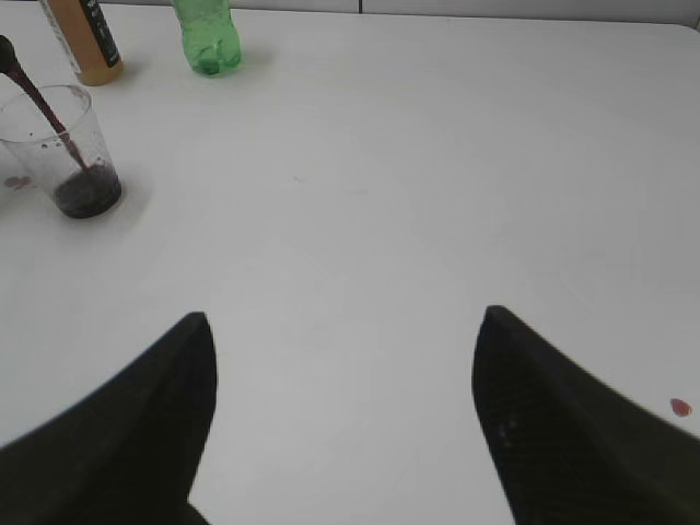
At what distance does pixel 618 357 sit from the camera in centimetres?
36.2

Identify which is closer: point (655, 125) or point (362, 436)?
point (362, 436)

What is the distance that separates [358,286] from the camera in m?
0.405

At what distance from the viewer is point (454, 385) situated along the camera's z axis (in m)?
0.353

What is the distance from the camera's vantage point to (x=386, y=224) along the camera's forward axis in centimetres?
44.2

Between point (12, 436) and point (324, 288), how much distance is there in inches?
8.74

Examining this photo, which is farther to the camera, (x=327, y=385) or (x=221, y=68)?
(x=221, y=68)

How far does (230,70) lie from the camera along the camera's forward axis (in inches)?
23.07

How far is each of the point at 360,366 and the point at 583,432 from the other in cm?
29.5

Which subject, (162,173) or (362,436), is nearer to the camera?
(362,436)

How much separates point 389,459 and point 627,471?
0.280 m

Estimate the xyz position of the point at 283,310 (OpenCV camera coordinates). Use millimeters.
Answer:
(-50, 49, 393)

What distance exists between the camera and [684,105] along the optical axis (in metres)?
0.523

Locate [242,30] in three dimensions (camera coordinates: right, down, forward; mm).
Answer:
(-130, -252, 638)

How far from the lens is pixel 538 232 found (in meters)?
0.431

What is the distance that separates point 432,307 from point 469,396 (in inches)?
2.72

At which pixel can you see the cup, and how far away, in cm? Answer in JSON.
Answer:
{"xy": [65, 153], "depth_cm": 40.0}

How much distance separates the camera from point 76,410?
7.9cm
